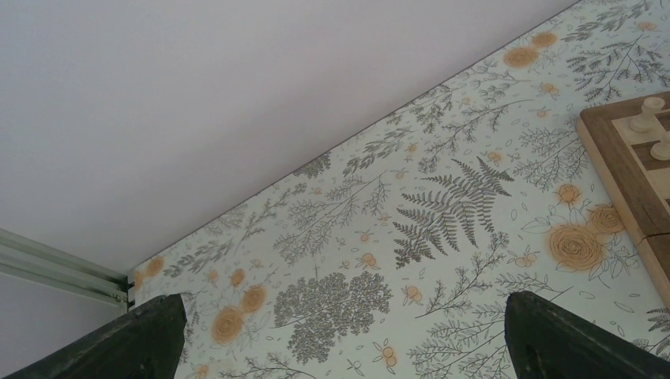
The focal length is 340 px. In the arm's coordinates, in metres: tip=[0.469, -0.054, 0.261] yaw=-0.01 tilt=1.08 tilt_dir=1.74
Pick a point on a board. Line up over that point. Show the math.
Board: pixel (634, 175)
Going straight down, the gripper lands: below the picture
Gap right in the picture ~ 0.197 m
Gap up in the picture ~ 0.155 m
Picture right, in the arm's axes = (cos(yaw), sin(yaw)) = (cos(-0.01), sin(-0.01)) = (1.000, -0.010)
Picture up, in the arm's axes = (-sin(yaw), cos(yaw)) = (0.010, 1.000)
Move = gap right * picture right + gap up * picture up = 0.197 * (1.000, -0.010) + 0.155 * (0.010, 1.000) = (0.199, 0.153) m
Goal = tip + move = (0.469, -0.054) + (0.199, 0.153) = (0.668, 0.099) m
Length of the move = sqrt(0.199**2 + 0.153**2) = 0.251 m
Already lined up (within 0.02 m)? 0.251 >= 0.02, so no
